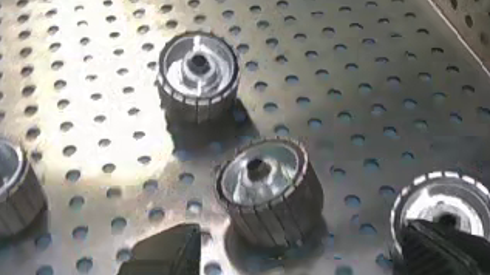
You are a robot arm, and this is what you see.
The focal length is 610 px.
true width of the metal roller at <268, 186>: 3.5 cm
the metal roller at <268, 186> depth from viewpoint: 21.7 cm
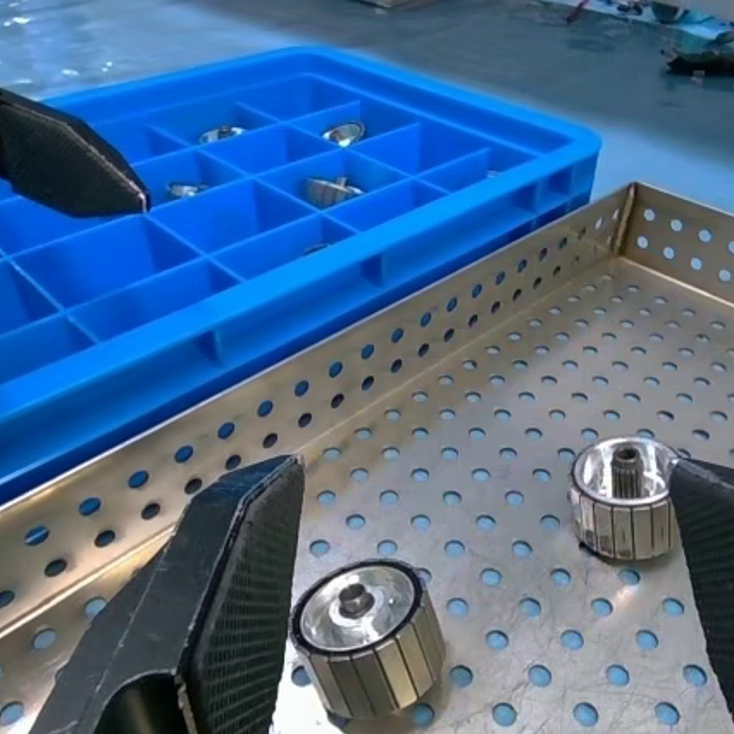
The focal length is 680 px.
the blue tray depth from viewpoint: 24.5 cm
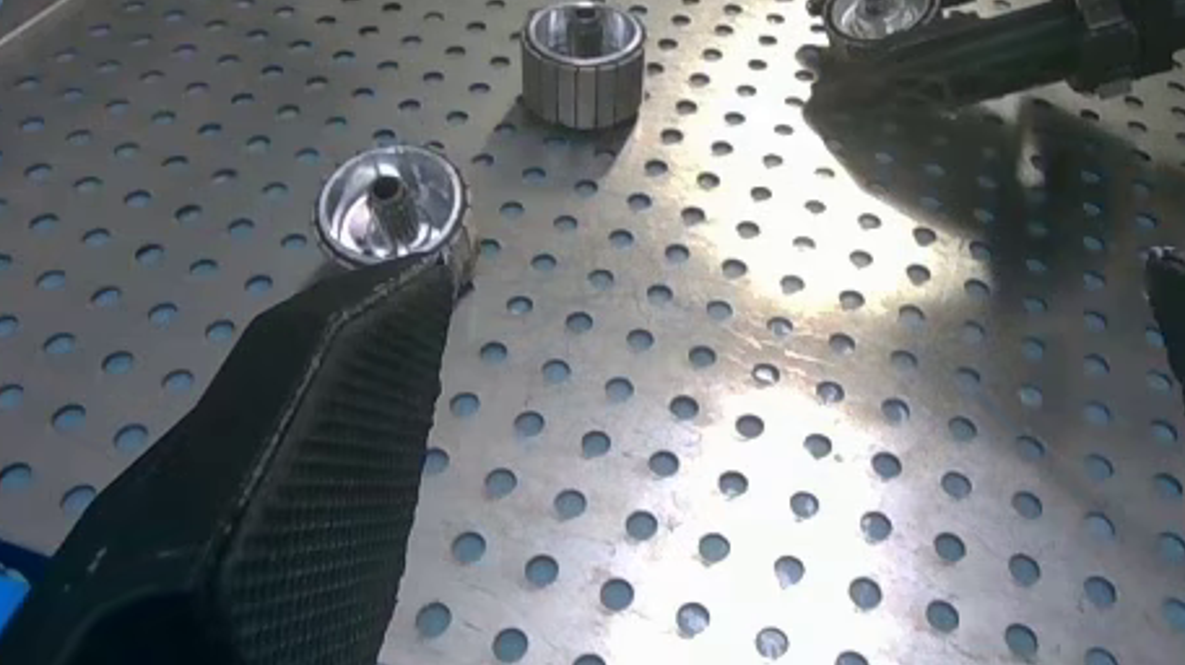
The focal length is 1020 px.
the metal roller at <580, 45> depth from viewpoint: 28.6 cm
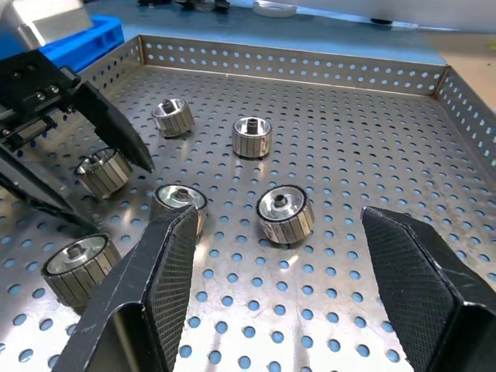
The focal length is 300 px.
the metal roller at <284, 212> depth from viewpoint: 20.0 cm
